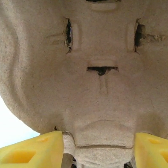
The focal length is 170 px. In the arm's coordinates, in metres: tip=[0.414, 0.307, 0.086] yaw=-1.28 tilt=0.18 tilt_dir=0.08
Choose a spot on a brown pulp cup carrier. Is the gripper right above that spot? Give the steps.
Brown pulp cup carrier: at (102, 56)
Where the gripper would land: (99, 139)
Gap right in the image ≈ 0.004 m
Gap up in the image ≈ 0.042 m
Image right, in the arm's axes = (cos(yaw), sin(yaw)) = (cos(-1.28), sin(-1.28)) = (0.287, -0.958)
Image up, in the arm's axes = (-sin(yaw), cos(yaw)) = (0.958, 0.287)
Move = gap right × image right + gap up × image up = 0.004 × (0.287, -0.958) + 0.042 × (0.958, 0.287) = (0.041, 0.008) m
Goal = tip + move = (0.414, 0.307) + (0.041, 0.008) = (0.455, 0.315) m
Length of the move = √(0.041² + 0.008²) = 0.042 m
Lined up (within 0.02 m)? 0.042 ≥ 0.02, so no
